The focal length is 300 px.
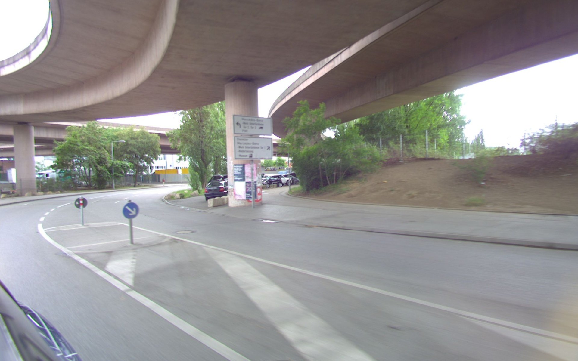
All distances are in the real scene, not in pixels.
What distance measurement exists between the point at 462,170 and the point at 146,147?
2335 inches

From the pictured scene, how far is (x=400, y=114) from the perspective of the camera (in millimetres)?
36297

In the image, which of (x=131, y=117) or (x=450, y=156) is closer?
(x=450, y=156)

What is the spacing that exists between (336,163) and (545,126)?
11700 millimetres

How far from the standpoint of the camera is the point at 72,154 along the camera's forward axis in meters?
45.5

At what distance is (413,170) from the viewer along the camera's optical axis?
1971cm

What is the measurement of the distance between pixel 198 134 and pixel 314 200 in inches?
1051

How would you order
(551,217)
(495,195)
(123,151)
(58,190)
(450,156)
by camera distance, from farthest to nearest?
(123,151)
(58,190)
(450,156)
(495,195)
(551,217)

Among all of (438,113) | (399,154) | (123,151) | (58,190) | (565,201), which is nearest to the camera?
(565,201)

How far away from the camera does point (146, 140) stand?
2465 inches

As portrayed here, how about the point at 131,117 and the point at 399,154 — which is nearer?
the point at 399,154

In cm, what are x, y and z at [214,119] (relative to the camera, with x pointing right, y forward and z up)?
(-884, 3815, 737)

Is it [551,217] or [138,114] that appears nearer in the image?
[551,217]

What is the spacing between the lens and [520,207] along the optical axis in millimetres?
11030

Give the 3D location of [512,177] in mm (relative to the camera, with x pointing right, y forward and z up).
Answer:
(10713, 14086, 108)

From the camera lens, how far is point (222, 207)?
1764 centimetres

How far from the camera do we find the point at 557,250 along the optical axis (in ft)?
20.2

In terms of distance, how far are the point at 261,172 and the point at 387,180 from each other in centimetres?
795

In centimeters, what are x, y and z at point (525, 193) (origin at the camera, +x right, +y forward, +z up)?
(976, 1217, -55)

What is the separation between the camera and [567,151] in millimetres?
13894

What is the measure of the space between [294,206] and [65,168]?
45.8 metres

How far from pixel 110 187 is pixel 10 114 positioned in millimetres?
27653

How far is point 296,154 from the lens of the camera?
75.3 feet
